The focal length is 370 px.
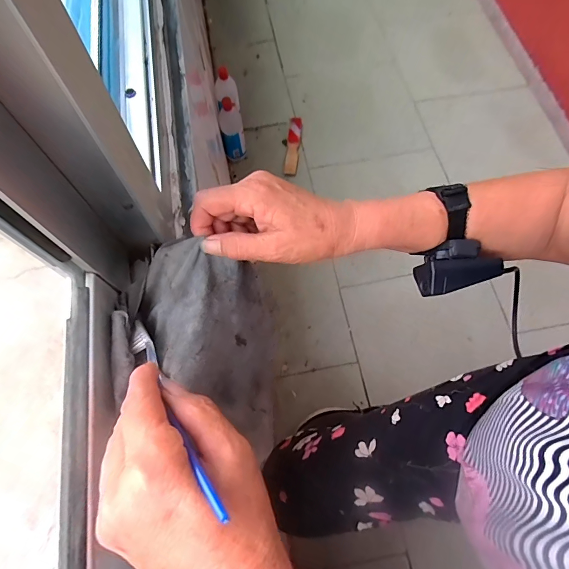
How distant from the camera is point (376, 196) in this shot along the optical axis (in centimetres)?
113.8

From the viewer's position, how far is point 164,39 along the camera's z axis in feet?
1.559

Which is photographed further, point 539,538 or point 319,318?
point 319,318

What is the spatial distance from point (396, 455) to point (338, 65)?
1.423m

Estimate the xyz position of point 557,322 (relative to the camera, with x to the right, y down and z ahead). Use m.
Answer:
(0.694, 0.098, 0.930)

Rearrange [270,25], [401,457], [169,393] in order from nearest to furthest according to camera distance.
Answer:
[169,393] < [401,457] < [270,25]

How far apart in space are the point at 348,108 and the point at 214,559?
129.6 centimetres

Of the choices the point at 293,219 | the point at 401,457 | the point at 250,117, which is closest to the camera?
the point at 293,219

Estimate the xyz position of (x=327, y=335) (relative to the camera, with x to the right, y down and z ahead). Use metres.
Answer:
(0.109, 0.132, 0.936)

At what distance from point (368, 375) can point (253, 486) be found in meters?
0.760

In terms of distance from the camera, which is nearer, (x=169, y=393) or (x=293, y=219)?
(x=169, y=393)

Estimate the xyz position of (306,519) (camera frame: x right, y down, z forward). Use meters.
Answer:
(0.025, 0.271, 0.421)

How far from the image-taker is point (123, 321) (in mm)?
266

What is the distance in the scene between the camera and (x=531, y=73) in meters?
1.290

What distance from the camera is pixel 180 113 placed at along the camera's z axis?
1.421 feet

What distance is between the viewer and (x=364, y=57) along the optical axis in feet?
4.455

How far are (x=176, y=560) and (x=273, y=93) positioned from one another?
1.336 meters

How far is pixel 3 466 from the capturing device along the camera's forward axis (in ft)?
3.492

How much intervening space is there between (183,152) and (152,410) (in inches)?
12.27

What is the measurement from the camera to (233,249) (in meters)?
0.286

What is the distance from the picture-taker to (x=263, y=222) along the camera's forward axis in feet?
0.937

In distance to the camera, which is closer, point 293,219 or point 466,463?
point 293,219

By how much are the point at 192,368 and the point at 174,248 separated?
97mm
